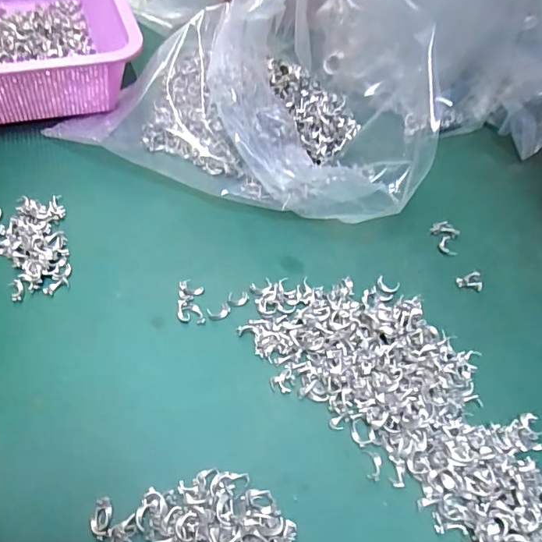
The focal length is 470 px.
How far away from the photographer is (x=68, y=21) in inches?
22.68

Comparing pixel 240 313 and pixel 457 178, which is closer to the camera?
pixel 240 313

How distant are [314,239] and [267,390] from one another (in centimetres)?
15.8

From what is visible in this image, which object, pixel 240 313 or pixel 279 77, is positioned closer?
pixel 240 313

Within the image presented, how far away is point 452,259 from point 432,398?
0.514 ft

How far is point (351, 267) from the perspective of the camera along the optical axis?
1.436 feet

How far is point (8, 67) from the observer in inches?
15.36

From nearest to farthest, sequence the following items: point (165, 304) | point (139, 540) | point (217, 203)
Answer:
point (139, 540) < point (165, 304) < point (217, 203)

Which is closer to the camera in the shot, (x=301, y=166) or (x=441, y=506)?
(x=441, y=506)

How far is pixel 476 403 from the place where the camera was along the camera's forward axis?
14.86 inches

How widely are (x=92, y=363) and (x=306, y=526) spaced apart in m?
0.189

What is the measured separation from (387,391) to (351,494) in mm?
78

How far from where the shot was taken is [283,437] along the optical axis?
13.12 inches

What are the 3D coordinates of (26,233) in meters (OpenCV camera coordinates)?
(-0.214, -0.033, 0.385)

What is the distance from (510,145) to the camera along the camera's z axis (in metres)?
0.571

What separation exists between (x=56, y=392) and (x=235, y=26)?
0.324m

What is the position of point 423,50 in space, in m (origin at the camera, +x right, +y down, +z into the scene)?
(0.118, -0.175, 0.426)

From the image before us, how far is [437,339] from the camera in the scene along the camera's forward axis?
0.400 meters

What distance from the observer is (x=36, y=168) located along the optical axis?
17.26 inches

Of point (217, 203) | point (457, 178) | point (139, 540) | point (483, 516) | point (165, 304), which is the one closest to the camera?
point (139, 540)

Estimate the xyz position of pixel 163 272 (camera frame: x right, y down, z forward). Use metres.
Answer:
(-0.094, 0.002, 0.396)

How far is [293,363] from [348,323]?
5.7cm

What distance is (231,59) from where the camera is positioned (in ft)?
1.449
